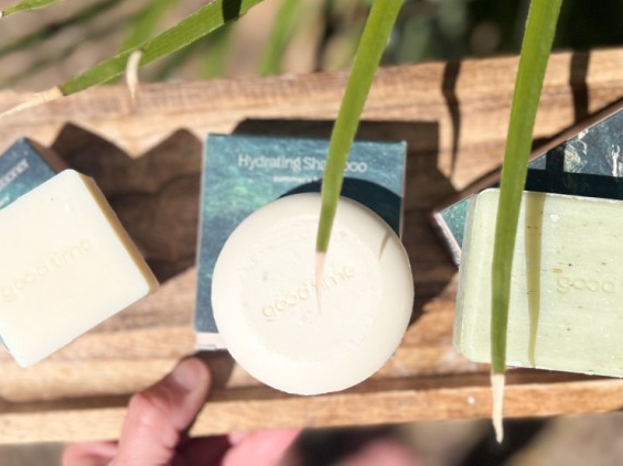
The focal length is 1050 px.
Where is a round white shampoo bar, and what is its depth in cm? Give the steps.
Location: (290, 304)
Endpoints: (211, 297), (411, 295)
Apparent span = √((411 − 211)² + (297 − 295)²) = 200 px
True span ≈ 6.3 cm
Distance = focal length × true span / apparent span = 1050 × 6.3 / 200 = 33.1 cm
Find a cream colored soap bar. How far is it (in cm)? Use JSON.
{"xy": [620, 289], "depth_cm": 33.0}
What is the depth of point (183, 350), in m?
0.381
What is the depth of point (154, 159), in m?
0.378
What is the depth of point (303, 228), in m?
0.333
